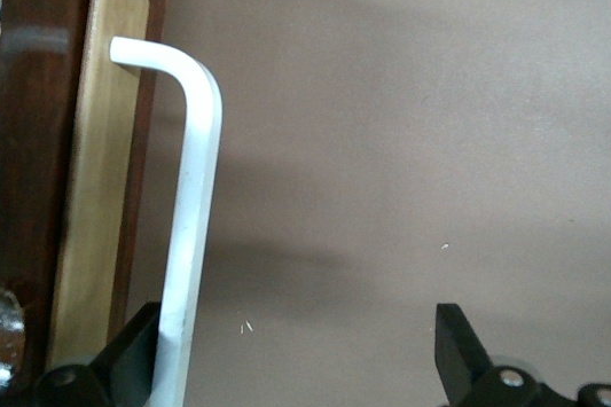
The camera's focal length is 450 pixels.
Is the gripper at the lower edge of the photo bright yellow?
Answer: No, the visible gripper parts are black.
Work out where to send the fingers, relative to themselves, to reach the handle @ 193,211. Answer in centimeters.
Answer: Left 2.9cm, then up 5.1cm, then back 3.6cm
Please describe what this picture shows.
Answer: The picture shows a pale, bent bar resembling a handle against a strip of light wood with darker brown edges, beside a plain greyish-brown surface, with black gripper parts at the bottom.
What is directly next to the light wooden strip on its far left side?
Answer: A dark brown, glossy surface
